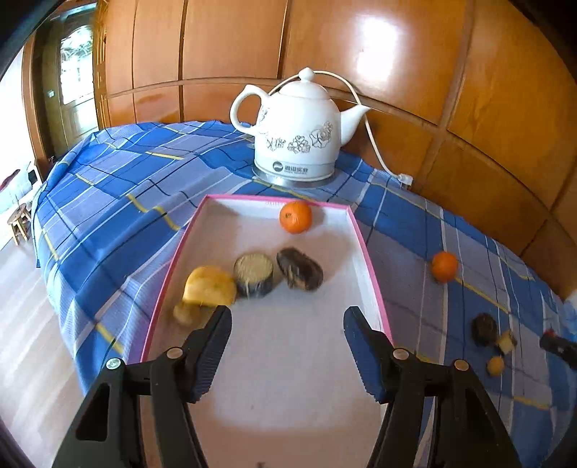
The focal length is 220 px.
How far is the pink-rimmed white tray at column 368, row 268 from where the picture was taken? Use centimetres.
20.5 centimetres.

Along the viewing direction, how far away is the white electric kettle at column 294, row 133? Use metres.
0.289 metres.

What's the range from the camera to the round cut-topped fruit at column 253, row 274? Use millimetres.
186 millimetres.

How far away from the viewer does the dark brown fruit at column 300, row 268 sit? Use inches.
7.3 inches.

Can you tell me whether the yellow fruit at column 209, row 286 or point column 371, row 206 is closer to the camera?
The yellow fruit at column 209, row 286.

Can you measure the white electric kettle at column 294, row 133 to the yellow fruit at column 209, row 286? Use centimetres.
24.3 centimetres.

